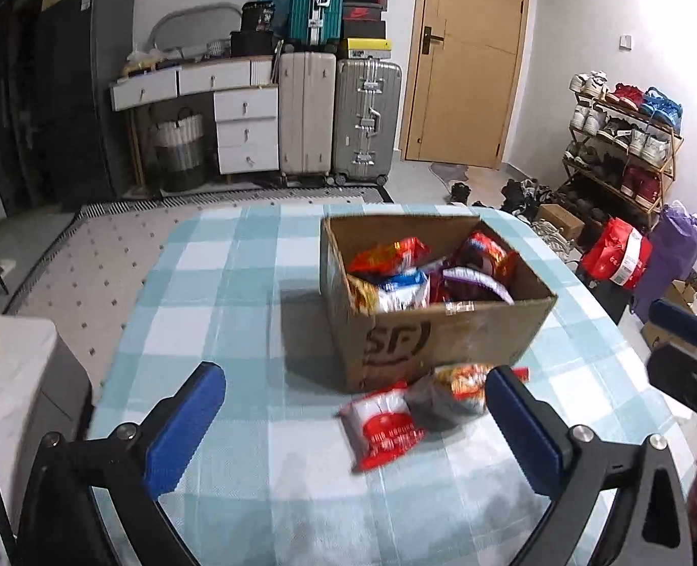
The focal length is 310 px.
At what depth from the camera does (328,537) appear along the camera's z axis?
17.7 centimetres

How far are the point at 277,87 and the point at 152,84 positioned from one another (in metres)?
0.688

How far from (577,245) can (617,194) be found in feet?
1.258

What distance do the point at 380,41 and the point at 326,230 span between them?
1.647 meters

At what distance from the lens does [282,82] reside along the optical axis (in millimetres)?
1329

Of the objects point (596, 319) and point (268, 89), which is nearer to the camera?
point (596, 319)

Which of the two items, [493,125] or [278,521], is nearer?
[278,521]

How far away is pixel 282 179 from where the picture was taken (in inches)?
65.71

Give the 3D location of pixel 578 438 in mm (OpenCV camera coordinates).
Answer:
(62, 43, 60)

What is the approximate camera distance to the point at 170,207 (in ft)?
4.759

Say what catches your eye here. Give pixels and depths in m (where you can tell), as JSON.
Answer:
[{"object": "checked tablecloth", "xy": [221, 282], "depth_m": 0.389}, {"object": "door", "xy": [465, 59], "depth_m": 1.713}, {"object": "cardboard box", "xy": [445, 338], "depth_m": 0.244}, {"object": "shoe rack", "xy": [623, 150]}, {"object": "drawer desk", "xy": [242, 125], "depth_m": 1.439}]

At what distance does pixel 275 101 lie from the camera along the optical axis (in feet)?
4.561

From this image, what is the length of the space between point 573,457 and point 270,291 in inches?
14.30

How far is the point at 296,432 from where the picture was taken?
0.247 m

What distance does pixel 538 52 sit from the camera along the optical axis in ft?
5.135

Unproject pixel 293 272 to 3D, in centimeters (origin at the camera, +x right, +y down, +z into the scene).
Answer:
(-7.3, -1.4, 41.4)

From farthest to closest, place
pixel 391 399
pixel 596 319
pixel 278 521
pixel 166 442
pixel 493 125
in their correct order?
pixel 493 125
pixel 596 319
pixel 391 399
pixel 278 521
pixel 166 442

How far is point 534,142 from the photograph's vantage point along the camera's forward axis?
75.41 inches
